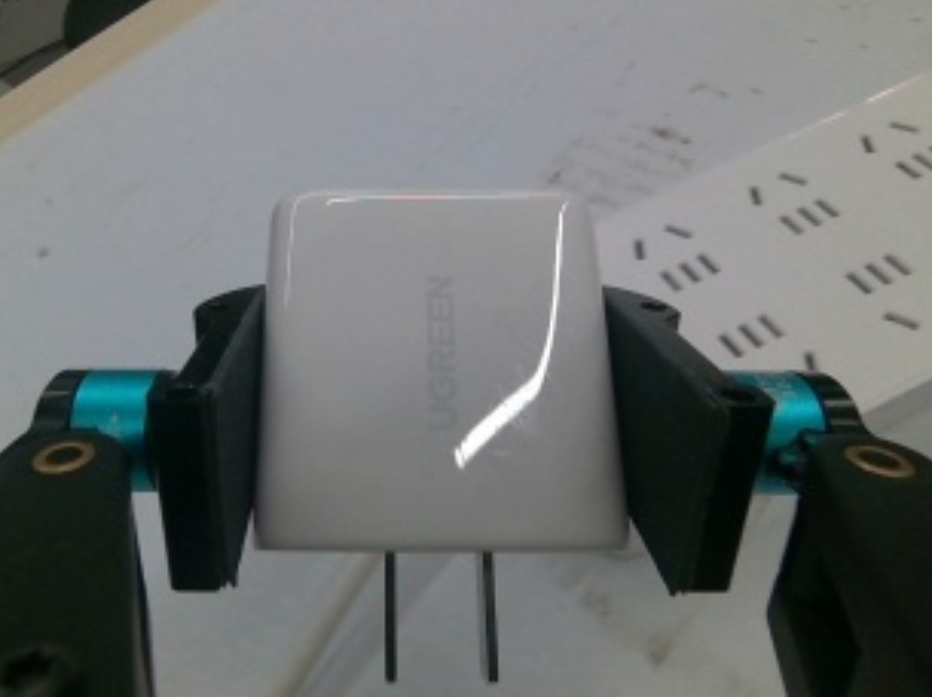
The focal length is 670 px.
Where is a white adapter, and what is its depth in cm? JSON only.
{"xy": [438, 429], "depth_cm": 8.6}
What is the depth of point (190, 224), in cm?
28.4
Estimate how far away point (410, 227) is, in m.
0.09
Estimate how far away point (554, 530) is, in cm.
8.4
